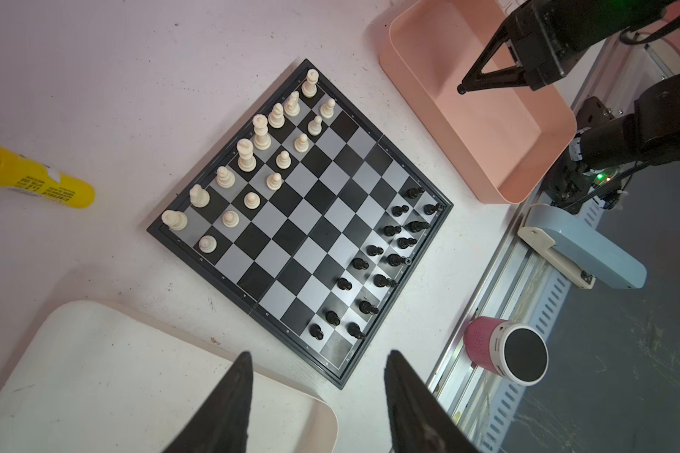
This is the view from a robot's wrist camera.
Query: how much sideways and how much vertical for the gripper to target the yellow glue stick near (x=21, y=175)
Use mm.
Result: 202 millimeters to the left; 37 millimeters up.
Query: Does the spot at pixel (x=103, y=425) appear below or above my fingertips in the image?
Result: Below.
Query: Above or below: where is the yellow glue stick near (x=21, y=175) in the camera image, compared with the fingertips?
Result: Above.
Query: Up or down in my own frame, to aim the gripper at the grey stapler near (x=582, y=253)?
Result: Down.
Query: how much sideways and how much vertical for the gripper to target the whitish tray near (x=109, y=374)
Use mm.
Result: 194 millimeters to the left; 139 millimeters down.
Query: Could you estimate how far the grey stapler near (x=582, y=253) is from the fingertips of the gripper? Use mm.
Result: 417 millimeters.
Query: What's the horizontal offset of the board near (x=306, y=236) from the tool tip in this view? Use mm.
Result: 8 millimeters to the left.
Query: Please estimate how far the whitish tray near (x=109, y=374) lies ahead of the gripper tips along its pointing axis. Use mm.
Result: 96 millimeters.
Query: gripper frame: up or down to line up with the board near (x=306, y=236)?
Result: Down.
